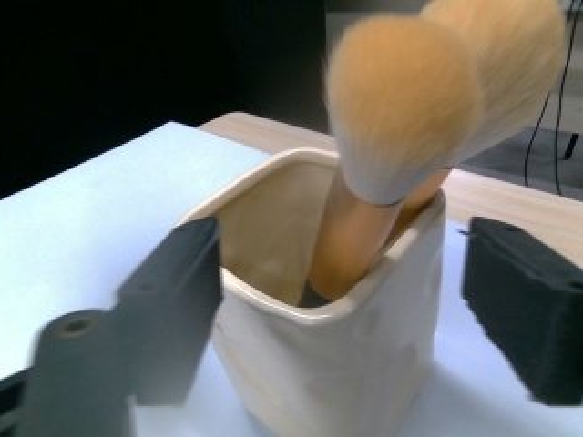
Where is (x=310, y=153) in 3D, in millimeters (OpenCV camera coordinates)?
(9, -29, 176)

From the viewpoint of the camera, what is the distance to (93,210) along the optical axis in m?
0.386

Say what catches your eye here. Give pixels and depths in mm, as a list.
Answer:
- brushes (401, 101): 70 mm
- cup (334, 355): 111 mm

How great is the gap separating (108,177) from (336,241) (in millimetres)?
395

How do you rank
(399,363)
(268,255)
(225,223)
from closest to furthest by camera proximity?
(399,363), (225,223), (268,255)

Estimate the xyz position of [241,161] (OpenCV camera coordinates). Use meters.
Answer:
(-0.052, -0.060, 0.416)

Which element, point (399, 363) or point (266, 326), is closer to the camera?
point (266, 326)

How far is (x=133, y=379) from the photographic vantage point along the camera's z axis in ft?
0.213

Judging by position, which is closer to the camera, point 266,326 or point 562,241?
point 266,326

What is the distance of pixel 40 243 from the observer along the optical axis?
35.5 centimetres

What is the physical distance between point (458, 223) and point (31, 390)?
282mm

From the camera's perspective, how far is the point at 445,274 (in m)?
0.248

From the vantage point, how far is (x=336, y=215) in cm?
10.1

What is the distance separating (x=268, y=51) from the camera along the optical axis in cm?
113.0

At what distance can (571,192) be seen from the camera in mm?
1302

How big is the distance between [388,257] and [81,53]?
106.2 cm

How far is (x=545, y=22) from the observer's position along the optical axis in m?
0.094

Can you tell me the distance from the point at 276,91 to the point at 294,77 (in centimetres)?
7.4
